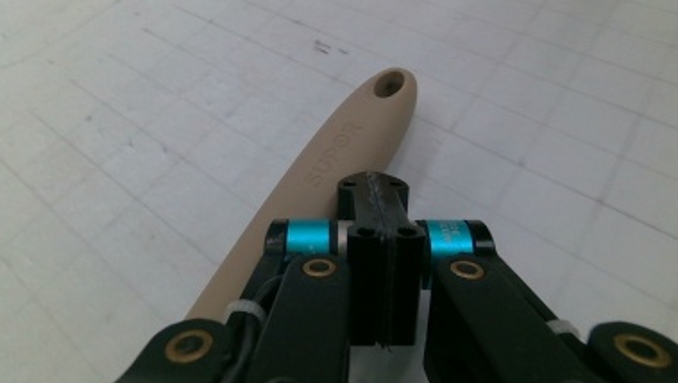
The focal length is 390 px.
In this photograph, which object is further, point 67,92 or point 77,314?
point 67,92

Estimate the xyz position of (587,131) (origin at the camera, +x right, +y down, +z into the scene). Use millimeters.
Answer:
(81, -19, 127)

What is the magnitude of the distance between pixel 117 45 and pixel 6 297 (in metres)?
0.113

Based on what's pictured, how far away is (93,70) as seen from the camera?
0.162 m

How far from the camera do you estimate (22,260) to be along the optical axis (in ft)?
0.389

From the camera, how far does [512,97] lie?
5.36 inches

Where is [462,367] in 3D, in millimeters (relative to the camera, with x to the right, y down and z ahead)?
(19, 28, 62)

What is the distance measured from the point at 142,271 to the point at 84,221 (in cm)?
3.0

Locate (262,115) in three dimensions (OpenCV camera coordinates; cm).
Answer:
(-2.8, -2.8, 14.1)

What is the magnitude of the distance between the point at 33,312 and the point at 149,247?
0.036m

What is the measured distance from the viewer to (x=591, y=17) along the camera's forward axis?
15.5cm

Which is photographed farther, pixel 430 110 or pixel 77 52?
pixel 77 52

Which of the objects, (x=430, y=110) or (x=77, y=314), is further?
(x=430, y=110)

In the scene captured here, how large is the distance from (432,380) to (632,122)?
0.363 ft

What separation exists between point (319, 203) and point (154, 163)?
0.072m

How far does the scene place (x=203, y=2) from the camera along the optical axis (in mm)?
181

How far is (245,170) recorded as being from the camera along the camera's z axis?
0.423 ft

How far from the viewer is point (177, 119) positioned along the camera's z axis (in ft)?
0.471

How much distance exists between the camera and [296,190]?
9.7 centimetres

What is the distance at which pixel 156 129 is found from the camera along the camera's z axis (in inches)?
5.58

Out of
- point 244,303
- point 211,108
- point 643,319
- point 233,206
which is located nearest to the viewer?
point 244,303

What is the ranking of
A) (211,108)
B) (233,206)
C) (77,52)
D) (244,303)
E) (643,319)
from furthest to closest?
(77,52) → (211,108) → (233,206) → (643,319) → (244,303)

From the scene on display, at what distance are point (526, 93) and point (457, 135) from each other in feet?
0.104
